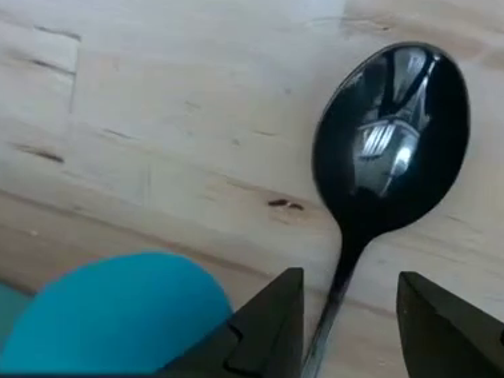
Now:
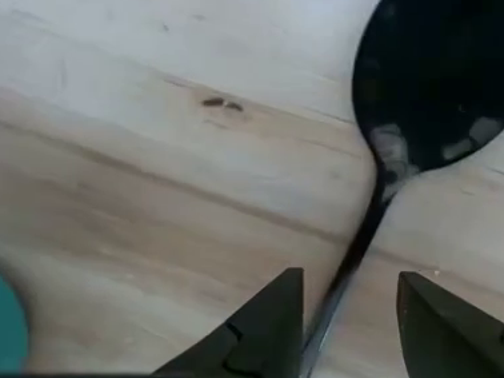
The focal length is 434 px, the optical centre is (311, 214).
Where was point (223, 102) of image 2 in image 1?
[286, 203]
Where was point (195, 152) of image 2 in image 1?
[261, 243]
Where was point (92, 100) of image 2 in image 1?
[173, 202]
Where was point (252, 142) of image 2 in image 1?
[311, 234]
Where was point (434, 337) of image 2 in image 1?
on the gripper
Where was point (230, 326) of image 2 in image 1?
on the gripper
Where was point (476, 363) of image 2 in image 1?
on the gripper
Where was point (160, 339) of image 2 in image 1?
out of view
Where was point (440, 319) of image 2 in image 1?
on the gripper
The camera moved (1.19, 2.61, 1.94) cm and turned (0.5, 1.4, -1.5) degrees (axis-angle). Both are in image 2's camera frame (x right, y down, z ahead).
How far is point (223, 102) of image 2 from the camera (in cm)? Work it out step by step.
Same point in image 1: (286, 203)
Lens distortion: small
With the camera's turn undone = (286, 203) rotated by (-0.5, -1.4, 1.5) degrees = (276, 206)
Shift in y = 206 - 102 = 104 px
Pixels from centre = 206 - 214 = -8 px
Depth = (focal length · move down - pixels from centre · move ahead) / shift = (434 · 2.61 - (-8) · 1.94) / 104 = (1132.74 - (-15.52)) / 104 = 1148.26 / 104 = 11.0 cm
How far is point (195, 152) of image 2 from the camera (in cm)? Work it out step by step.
Same point in image 1: (261, 243)
Lens distortion: small
With the camera's turn undone = (261, 243) rotated by (-0.5, -1.4, 1.5) degrees = (249, 245)
Shift in y = 245 - 152 = 93 px
Pixels from centre = 245 - 214 = 31 px
Depth = (focal length · move down - pixels from centre · move ahead) / shift = (434 · 2.61 - 31 · 1.94) / 93 = (1132.74 - 60.14) / 93 = 1072.6 / 93 = 11.5 cm
